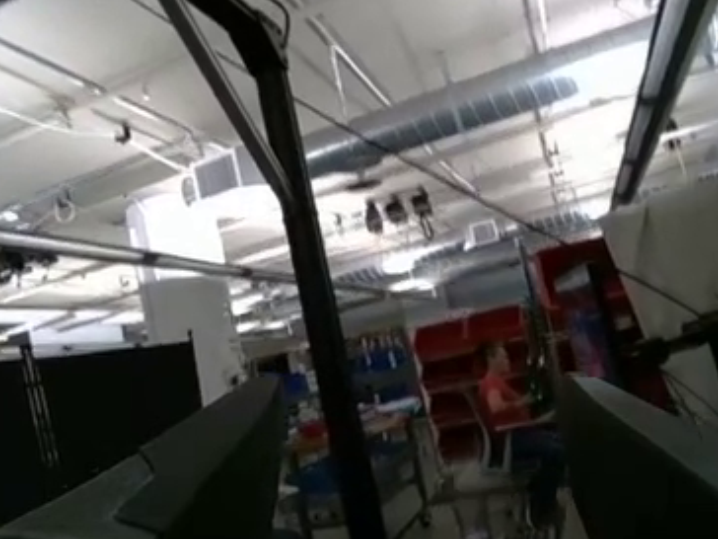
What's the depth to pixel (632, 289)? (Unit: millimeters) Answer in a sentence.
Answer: From where the picture was taken, pixel (632, 289) is about 2130 millimeters away.
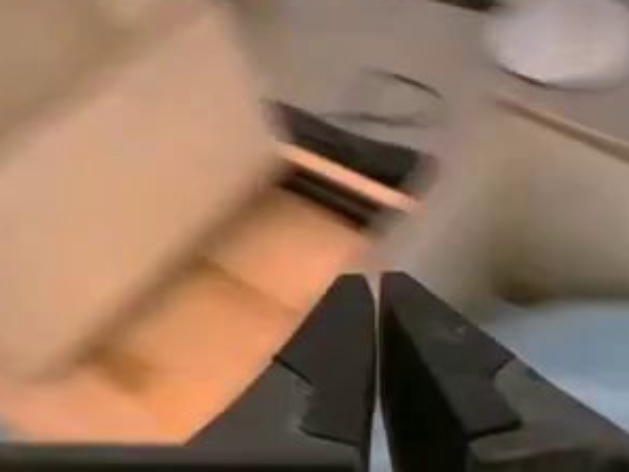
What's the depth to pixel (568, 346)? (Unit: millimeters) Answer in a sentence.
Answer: From where the picture was taken, pixel (568, 346) is about 346 millimeters away.
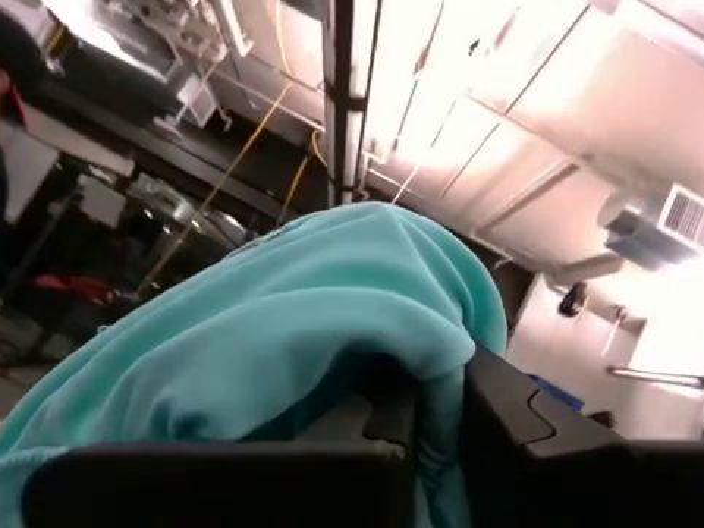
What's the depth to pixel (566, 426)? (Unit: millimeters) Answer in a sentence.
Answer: From where the picture was taken, pixel (566, 426) is about 61 millimeters away.
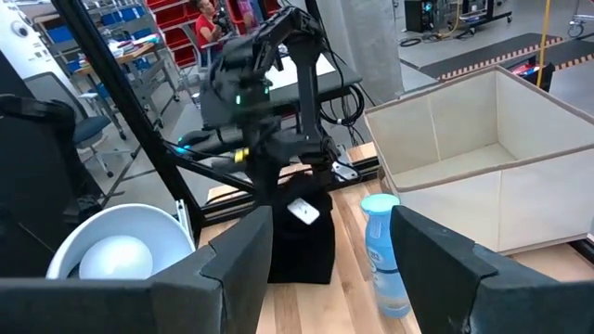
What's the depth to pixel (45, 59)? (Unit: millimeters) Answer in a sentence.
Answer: From where the picture was taken, pixel (45, 59) is about 3585 millimeters away.
